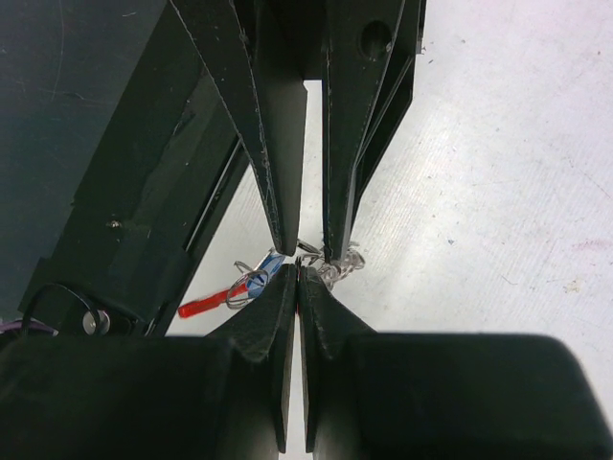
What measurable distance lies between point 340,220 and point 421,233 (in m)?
0.273

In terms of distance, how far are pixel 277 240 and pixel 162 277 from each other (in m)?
0.297

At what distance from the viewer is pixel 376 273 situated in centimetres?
38.7

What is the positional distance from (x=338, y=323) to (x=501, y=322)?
355 mm

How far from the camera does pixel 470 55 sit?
0.383 meters

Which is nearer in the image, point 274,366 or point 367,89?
point 274,366

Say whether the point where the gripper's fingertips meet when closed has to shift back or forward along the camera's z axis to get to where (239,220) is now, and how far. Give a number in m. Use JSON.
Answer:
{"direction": "forward", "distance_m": 0.247}

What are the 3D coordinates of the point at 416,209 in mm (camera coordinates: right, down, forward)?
(114, -20, 385)

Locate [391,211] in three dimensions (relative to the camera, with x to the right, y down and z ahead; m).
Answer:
(0.089, -0.018, 0.386)

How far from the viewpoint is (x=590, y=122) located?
1.232 ft

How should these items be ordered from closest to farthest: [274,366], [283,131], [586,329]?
1. [274,366]
2. [283,131]
3. [586,329]

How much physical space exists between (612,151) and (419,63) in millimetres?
213

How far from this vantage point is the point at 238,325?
8.7cm

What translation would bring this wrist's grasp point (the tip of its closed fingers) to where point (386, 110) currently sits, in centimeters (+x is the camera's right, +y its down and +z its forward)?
(3.6, -6.6, 0.1)

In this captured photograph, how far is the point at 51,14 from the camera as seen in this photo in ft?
1.346

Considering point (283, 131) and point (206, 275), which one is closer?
point (283, 131)

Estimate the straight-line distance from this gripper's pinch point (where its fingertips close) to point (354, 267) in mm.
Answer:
234

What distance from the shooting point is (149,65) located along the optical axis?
402 mm

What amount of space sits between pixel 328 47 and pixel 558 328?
398 mm

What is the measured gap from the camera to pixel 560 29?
378mm

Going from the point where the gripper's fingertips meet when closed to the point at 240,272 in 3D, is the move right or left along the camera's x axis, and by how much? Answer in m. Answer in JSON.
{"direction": "left", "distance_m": 0.063}

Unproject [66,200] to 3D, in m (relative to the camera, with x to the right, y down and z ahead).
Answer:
(-0.259, -0.030, 0.406)

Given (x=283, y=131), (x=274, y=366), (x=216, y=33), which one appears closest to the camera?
(x=274, y=366)

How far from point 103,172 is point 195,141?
0.106 m

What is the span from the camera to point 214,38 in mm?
108

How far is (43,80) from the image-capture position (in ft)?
1.345
